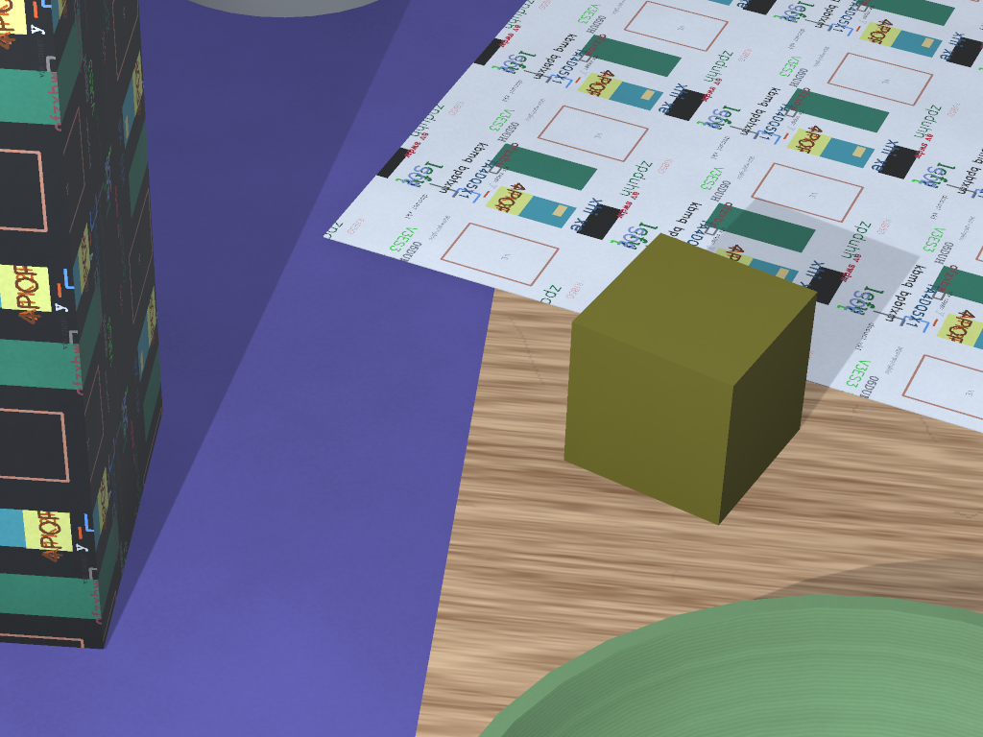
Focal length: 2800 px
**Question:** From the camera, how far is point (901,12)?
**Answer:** around 67.4 centimetres

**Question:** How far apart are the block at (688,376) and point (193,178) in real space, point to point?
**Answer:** around 15.1 centimetres

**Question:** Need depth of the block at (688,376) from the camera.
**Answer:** around 51.2 centimetres

